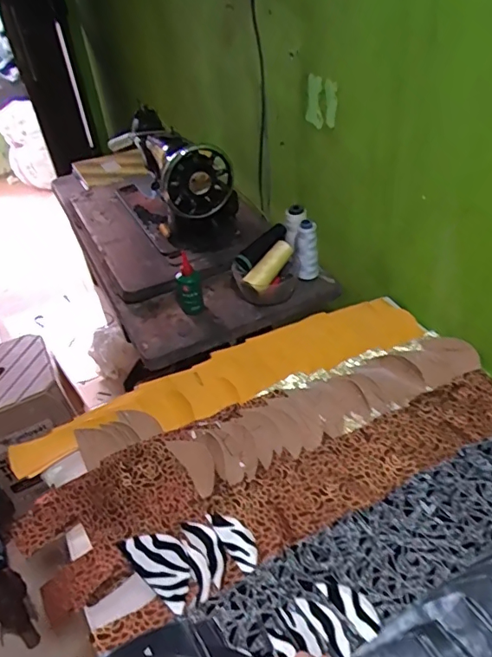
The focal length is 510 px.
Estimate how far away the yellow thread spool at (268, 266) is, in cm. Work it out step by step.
Edges: (290, 245), (251, 287)
Real size ≈ 10.3 cm
Size in pixels = √((290 − 251)² + (287 − 245)²) = 57 px
Distance from the camera = focal length × real size ÷ size in pixels = 510 × 10.3 ÷ 57 = 92.2 cm
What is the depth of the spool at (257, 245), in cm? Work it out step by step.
Edges: (237, 268), (285, 226)
Real size ≈ 11.7 cm
Size in pixels = √((285 − 237)² + (268 − 226)²) = 64 px
Distance from the camera = focal length × real size ÷ size in pixels = 510 × 11.7 ÷ 64 = 93.2 cm
